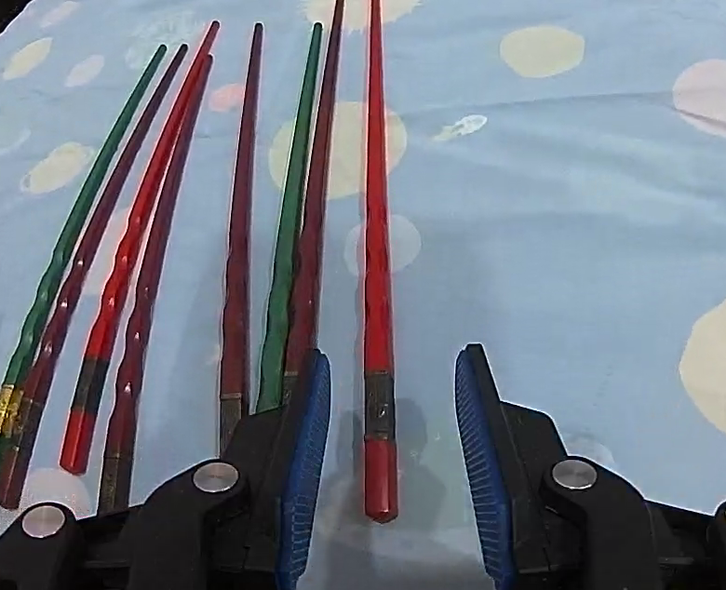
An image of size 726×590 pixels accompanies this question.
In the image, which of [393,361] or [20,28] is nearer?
[393,361]

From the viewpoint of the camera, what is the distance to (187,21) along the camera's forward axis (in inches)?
11.70

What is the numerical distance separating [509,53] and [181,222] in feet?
0.481

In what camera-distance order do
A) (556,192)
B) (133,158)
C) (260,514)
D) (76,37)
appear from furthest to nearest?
(76,37), (133,158), (556,192), (260,514)

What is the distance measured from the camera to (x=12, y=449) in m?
0.173

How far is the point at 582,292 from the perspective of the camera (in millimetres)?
155

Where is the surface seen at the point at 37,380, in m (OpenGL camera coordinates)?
(-0.119, -0.034, -0.187)

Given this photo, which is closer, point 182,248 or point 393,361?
point 393,361

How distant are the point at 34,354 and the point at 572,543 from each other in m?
0.196

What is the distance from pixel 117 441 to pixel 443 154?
5.68 inches

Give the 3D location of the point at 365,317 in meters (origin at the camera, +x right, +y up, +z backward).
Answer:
(0.001, -0.007, -0.170)

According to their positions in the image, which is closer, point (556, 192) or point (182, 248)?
point (556, 192)

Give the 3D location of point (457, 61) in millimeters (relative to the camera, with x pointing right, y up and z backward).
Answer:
(38, 94, -219)

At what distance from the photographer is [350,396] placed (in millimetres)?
157

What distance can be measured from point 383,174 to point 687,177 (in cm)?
10.4

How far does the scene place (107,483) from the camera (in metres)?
0.157

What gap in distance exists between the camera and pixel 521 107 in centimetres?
19.7

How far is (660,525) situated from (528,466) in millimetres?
23

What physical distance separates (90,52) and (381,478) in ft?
1.037

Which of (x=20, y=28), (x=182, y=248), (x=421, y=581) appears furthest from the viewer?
(x=20, y=28)

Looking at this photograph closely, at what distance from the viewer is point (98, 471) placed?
0.162 metres

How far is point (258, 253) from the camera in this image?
192 millimetres

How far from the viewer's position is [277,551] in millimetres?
72
